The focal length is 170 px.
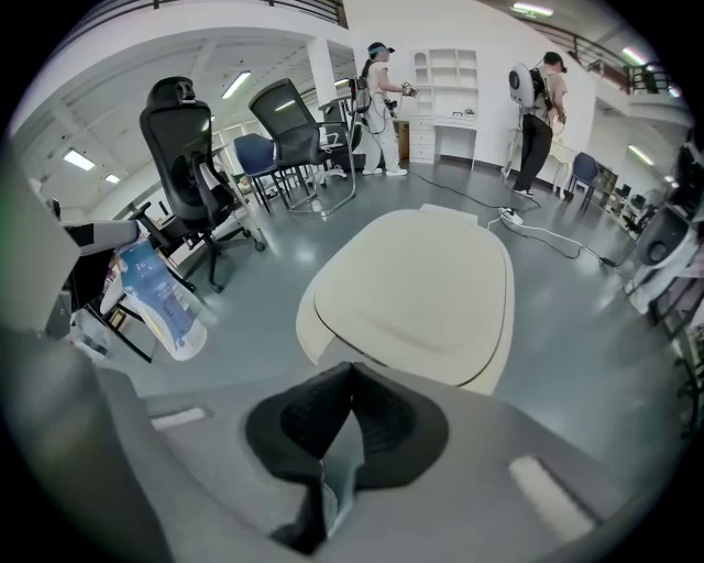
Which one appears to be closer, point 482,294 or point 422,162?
point 482,294

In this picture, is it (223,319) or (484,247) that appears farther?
(223,319)

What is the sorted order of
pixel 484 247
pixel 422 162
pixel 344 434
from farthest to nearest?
pixel 422 162 → pixel 344 434 → pixel 484 247

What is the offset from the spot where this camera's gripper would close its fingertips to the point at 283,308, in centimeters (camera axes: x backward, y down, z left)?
(-60.0, 7.5, 30.7)

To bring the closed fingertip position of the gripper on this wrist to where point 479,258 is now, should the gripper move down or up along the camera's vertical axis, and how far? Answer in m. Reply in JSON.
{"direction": "up", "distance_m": 0.079}

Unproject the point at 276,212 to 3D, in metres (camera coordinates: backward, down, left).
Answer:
(-1.554, -0.693, 0.788)

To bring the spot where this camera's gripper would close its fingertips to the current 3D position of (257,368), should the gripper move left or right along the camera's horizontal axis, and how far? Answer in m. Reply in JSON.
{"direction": "left", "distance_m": 0.350}

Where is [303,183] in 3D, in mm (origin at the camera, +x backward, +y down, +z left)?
(-1514, -988, 511)

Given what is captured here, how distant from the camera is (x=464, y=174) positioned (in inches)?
68.15

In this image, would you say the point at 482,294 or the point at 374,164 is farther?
the point at 374,164

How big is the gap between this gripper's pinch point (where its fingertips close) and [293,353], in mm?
546

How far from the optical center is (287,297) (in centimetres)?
74.8

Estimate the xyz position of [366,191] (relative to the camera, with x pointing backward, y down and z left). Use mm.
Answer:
(-1532, -875, -134)

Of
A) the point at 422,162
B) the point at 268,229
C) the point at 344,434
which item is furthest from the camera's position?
the point at 422,162

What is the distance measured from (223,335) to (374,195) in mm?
1540

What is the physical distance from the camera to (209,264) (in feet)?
2.854

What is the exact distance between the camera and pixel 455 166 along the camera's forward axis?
204.5 cm

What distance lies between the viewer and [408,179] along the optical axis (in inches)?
65.79

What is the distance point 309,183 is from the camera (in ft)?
6.720

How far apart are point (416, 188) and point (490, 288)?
1.661 meters

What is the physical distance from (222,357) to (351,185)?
1.922 m

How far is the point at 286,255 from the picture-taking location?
3.222ft

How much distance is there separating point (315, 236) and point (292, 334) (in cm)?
67.9

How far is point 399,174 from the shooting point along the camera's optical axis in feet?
6.038

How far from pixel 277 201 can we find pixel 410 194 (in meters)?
1.534

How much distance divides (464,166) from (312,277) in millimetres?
2924

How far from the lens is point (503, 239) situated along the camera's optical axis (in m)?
0.790
